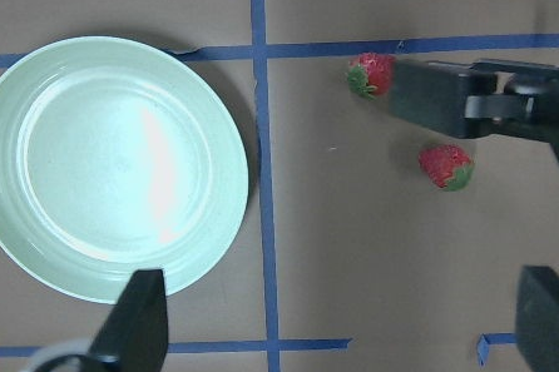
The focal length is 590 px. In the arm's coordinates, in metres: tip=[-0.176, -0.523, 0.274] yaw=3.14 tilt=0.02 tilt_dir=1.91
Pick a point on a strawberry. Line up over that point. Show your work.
Strawberry: at (448, 164)
Spot straight below the gripper: (320, 110)
Error right in the image ~ 0.088 m
Error up in the image ~ -0.035 m
Image right, in the arm's axes = (cos(yaw), sin(yaw)) = (cos(3.14), sin(3.14)) = (-1.000, 0.002)
Image up, in the arm's axes = (-sin(yaw), cos(yaw)) = (-0.002, -1.000)
Move = error right * image right + error up * image up = 0.088 * (-1.000, 0.002) + (-0.035) * (-0.002, -1.000) = (-0.088, 0.035) m
Target = tip + move = (-0.176, -0.523) + (-0.088, 0.035) = (-0.264, -0.488) m
Length of the move = sqrt((-0.088)**2 + 0.035**2) = 0.095 m
Lined up already (within 0.02 m)? 0.095 >= 0.02, so no
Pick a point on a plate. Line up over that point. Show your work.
Plate: at (108, 160)
Spot straight below the gripper: (320, 110)
Error right in the image ~ -0.155 m
Error up in the image ~ -0.033 m
Image right, in the arm's axes = (cos(yaw), sin(yaw)) = (cos(3.14), sin(3.14)) = (-1.000, 0.002)
Image up, in the arm's axes = (-sin(yaw), cos(yaw)) = (-0.002, -1.000)
Move = error right * image right + error up * image up = -0.155 * (-1.000, 0.002) + (-0.033) * (-0.002, -1.000) = (0.155, 0.033) m
Target = tip + move = (-0.176, -0.523) + (0.155, 0.033) = (-0.021, -0.490) m
Length of the move = sqrt(0.155**2 + 0.033**2) = 0.158 m
Lined up already (within 0.02 m)? 0.158 >= 0.02, so no
